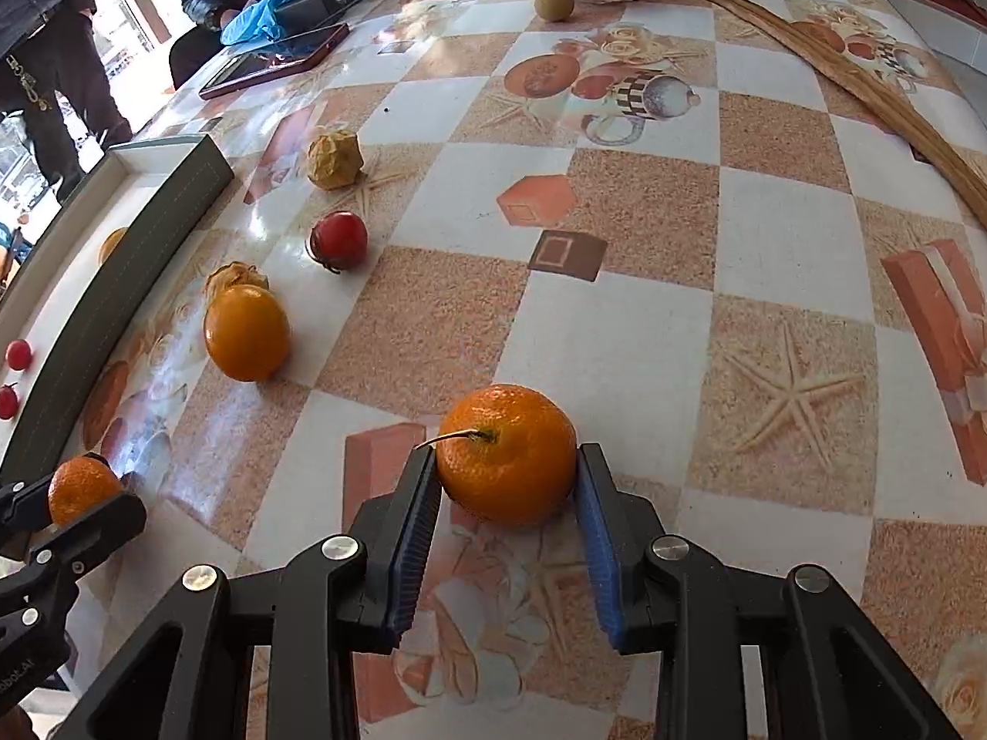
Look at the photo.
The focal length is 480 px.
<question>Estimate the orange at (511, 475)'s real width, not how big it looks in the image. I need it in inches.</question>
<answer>1.3 inches</answer>
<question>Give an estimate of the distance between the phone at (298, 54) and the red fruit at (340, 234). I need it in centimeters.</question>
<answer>29.1 centimeters</answer>
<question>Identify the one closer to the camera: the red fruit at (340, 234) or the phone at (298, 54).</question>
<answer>The red fruit</answer>
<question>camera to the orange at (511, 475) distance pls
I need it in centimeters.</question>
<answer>10.3 centimeters</answer>
